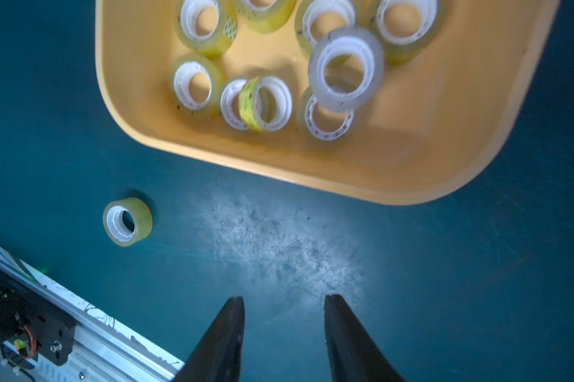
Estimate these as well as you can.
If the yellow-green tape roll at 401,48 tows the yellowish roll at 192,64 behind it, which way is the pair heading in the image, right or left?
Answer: Right.
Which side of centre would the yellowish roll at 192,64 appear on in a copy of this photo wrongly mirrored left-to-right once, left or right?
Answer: Right.
